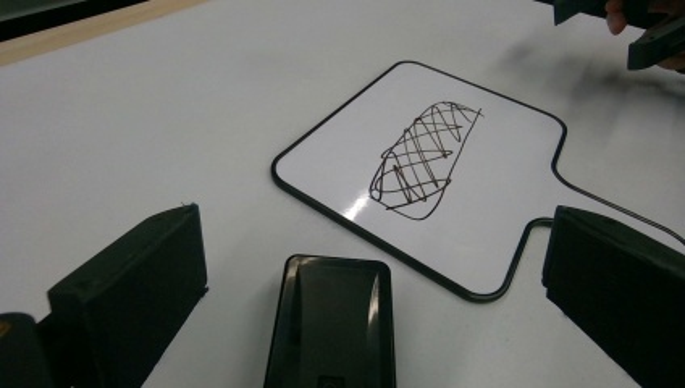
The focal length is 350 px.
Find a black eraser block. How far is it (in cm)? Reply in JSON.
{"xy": [331, 343], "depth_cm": 13.8}
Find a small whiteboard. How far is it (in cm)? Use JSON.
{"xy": [422, 165], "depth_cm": 25.1}
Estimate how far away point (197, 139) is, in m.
0.256
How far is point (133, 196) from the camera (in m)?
0.218
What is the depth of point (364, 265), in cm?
16.3
